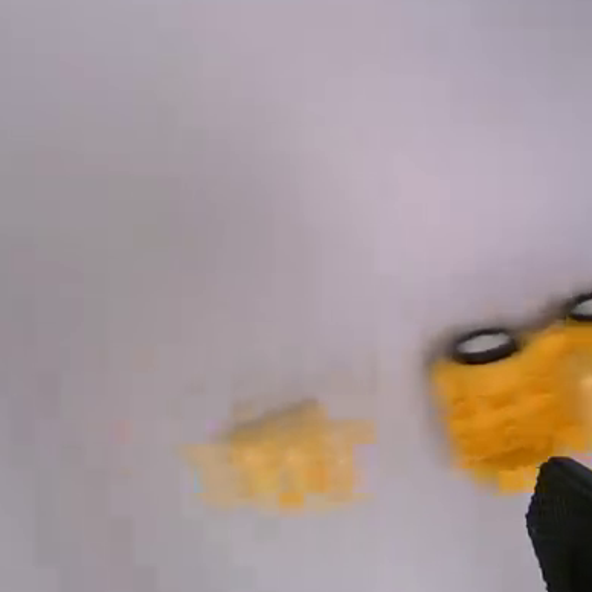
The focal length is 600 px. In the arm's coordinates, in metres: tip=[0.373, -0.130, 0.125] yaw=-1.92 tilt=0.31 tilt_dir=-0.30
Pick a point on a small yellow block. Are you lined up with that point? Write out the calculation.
Small yellow block: at (290, 461)
Going straight down, the gripper lands at: (251, 308)
Gap right in the image ≈ 0.015 m
Gap up in the image ≈ -0.059 m
Image right, in the arm's axes = (cos(yaw), sin(yaw)) = (cos(-1.92), sin(-1.92)) = (-0.342, -0.940)
Image up, in the arm's axes = (-sin(yaw), cos(yaw)) = (0.940, -0.342)
Move = gap right · image right + gap up · image up = 0.015 · (-0.342, -0.940) + (-0.059) · (0.940, -0.342) = (-0.061, 0.006) m
Target = tip + move = (0.373, -0.130) + (-0.061, 0.006) = (0.312, -0.124) m
Distance to move = √((-0.061)² + 0.006²) = 0.061 m
Lined up (within 0.02 m)? 0.061 ≥ 0.02, so no
